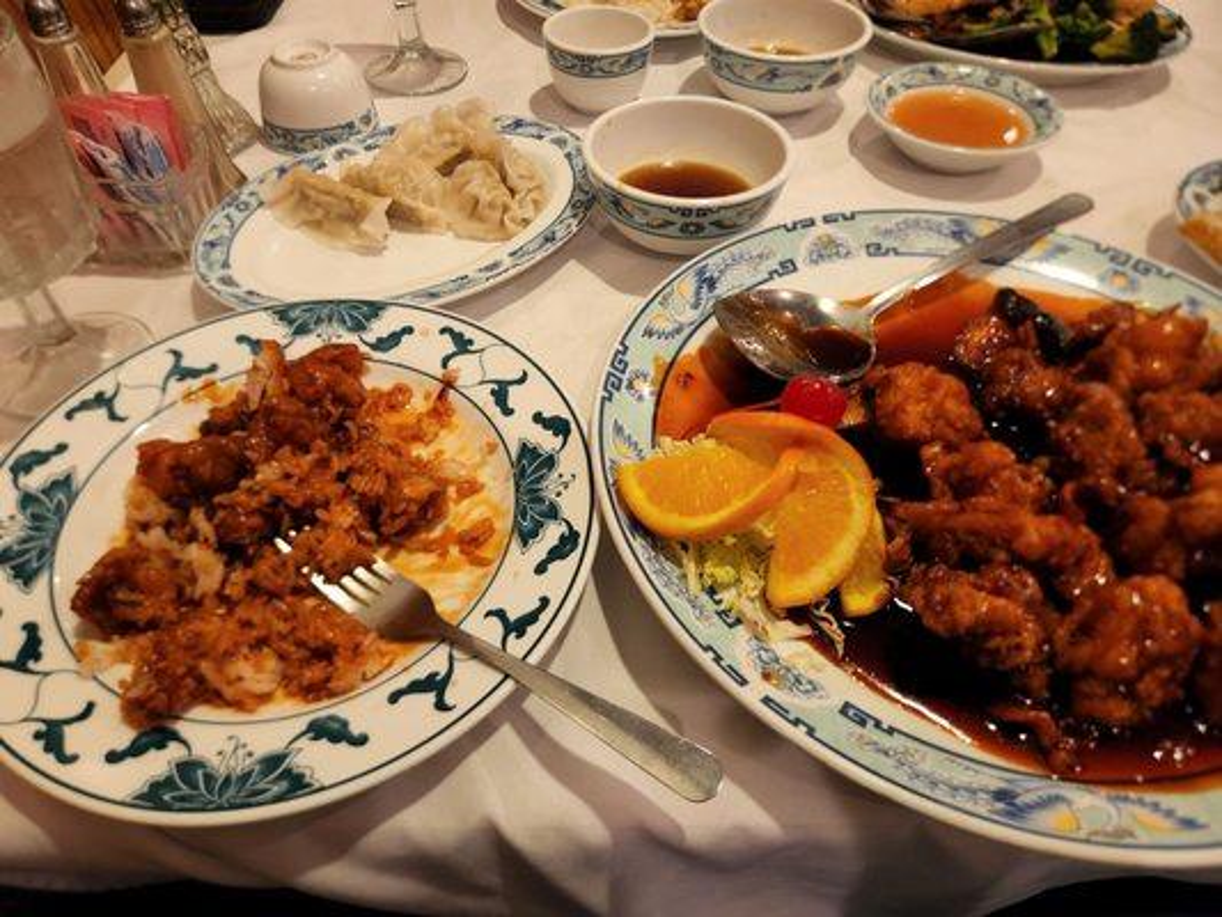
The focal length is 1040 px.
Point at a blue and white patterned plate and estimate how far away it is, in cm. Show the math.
Location: (409, 255)
Edge pixels: (198, 269), (592, 200)
Apparent size = √((592 − 198)² + (269 − 200)²) = 400 px
Real size ≈ 21.7 cm
Distance from the camera = focal length × real size / apparent size = 1040 × 21.7 / 400 = 56.4 cm
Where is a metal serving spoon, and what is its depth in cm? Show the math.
Location: (851, 328)
Edge pixels: (741, 351), (1090, 209)
Apparent size = √((1090 − 741)² + (351 − 209)²) = 377 px
Real size ≈ 18.5 cm
Distance from the camera = focal length × real size / apparent size = 1040 × 18.5 / 377 = 51.0 cm
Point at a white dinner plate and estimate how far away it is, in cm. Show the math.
Location: (835, 693)
Edge pixels: (739, 239), (1023, 844)
Apparent size = √((1023 − 739)² + (844 − 239)²) = 668 px
Real size ≈ 24.6 cm
Distance from the camera = focal length × real size / apparent size = 1040 × 24.6 / 668 = 38.3 cm
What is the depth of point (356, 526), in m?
0.425
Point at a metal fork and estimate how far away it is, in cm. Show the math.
Location: (578, 704)
Edge pixels: (276, 539), (721, 782)
Apparent size = √((721 − 276)² + (782 − 539)²) = 507 px
Real size ≈ 17.9 cm
Distance from the camera = focal length × real size / apparent size = 1040 × 17.9 / 507 = 36.7 cm
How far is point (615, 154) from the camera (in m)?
0.597
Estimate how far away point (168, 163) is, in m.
0.532
